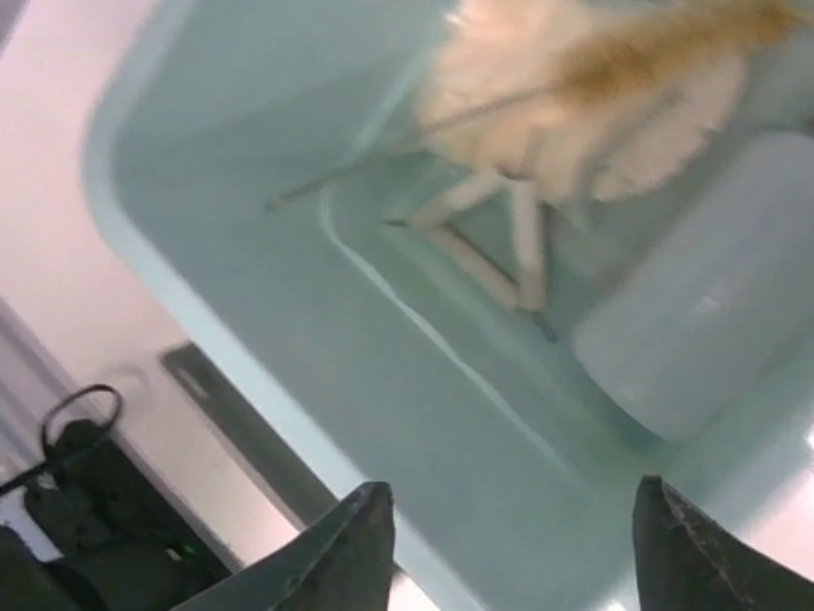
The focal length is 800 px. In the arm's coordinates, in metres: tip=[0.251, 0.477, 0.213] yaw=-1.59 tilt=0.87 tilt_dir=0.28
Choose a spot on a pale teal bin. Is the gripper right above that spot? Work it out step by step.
Pale teal bin: pixel (412, 386)
Spot straight below the gripper: (634, 416)
Error right in the picture ≈ -0.073 m
Error up in the picture ≈ 0.012 m
Picture right, in the arm's axes = (cos(yaw), sin(yaw)) = (cos(-1.59), sin(-1.59)) = (-0.019, -1.000)
Picture up, in the arm's axes = (-sin(yaw), cos(yaw)) = (1.000, -0.019)
Move = error right × picture right + error up × picture up = -0.073 × (-0.019, -1.000) + 0.012 × (1.000, -0.019) = (0.013, 0.073) m
Goal = tip + move = (0.251, 0.477) + (0.013, 0.073) = (0.264, 0.550) m
Length of the move = √(0.013² + 0.073²) = 0.074 m
Lined up (within 0.02 m)? 0.074 ≥ 0.02, so no
